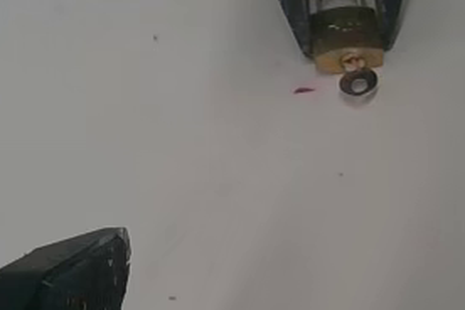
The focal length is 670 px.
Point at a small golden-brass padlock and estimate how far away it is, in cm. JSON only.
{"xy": [347, 42], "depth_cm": 22.6}
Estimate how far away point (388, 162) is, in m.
0.201
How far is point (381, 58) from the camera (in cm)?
22.4
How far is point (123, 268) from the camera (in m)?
0.102
